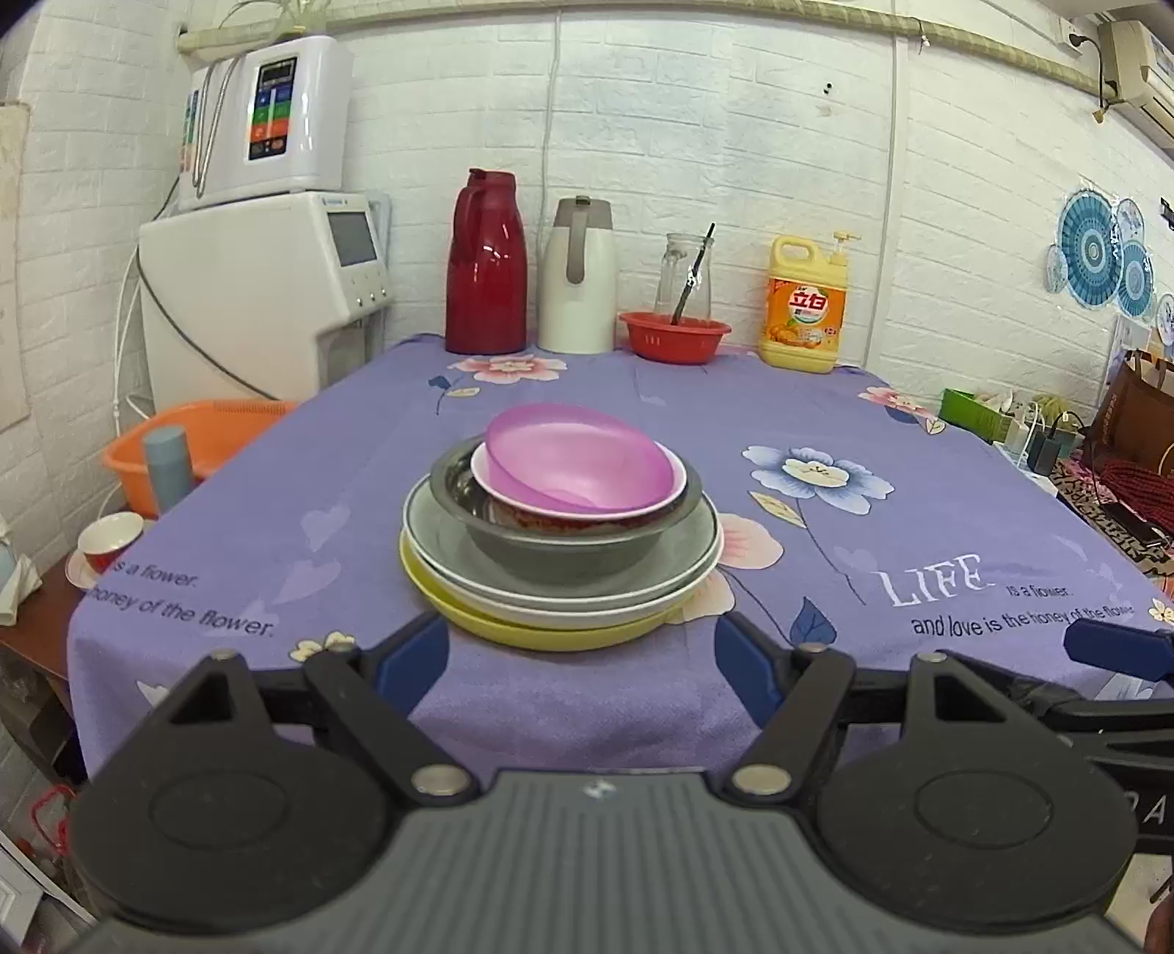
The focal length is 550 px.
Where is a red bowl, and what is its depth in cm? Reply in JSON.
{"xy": [690, 343], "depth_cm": 81.4}
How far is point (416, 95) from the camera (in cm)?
76.9
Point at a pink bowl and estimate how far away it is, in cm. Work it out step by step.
Position in the image: (572, 459)
Edge pixels: (486, 449), (672, 470)
Size in the image = √((672 − 486)² + (470 − 449)²) = 187 px
Real size ≈ 9.8 cm
Distance = focal length × real size / size in the image = 550 × 9.8 / 187 = 28.8 cm
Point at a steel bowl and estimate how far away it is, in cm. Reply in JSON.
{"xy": [605, 548], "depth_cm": 24.6}
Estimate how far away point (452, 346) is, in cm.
83.1
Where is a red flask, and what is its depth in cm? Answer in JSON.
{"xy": [486, 253], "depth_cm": 77.2}
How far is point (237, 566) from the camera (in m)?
0.277
